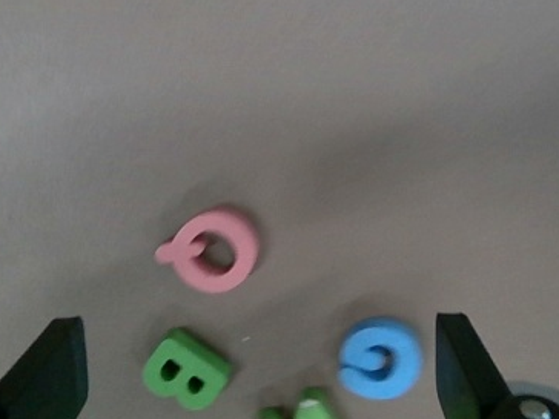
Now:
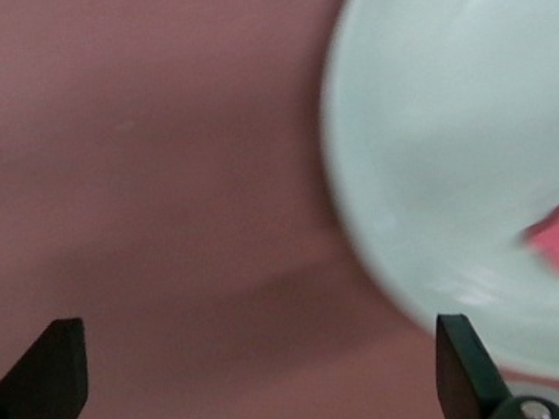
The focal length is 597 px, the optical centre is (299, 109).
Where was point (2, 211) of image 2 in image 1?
[487, 74]
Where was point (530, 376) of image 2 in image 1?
out of view
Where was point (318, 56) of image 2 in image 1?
out of view
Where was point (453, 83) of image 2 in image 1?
out of view
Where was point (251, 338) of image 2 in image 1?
out of view
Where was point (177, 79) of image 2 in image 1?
out of view
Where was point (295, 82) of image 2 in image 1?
out of view
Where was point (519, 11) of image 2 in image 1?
out of view
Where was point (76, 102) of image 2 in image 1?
out of view
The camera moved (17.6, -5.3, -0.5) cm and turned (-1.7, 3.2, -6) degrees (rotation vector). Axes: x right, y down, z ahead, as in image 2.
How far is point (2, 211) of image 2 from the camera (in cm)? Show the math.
In image 1: (487, 74)
Lens distortion: small
Without the rotation = (487, 74) rotated by (1.7, -3.2, 6) degrees = (455, 75)
Parallax in x = 455 - 2 = 453 px
Pixels from centre = 455 - 299 = 156 px
Depth = (focal length * move right - pixels from centre * move ahead) / parallax = (597 * 17.6 - 156 * (-0.5)) / 453 = (10507.2 - (-78)) / 453 = 10585.2 / 453 = 23.4 cm
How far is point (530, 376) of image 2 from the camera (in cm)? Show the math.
In image 1: out of view, so can't triangulate
Estimated depth ~ 24.2 cm
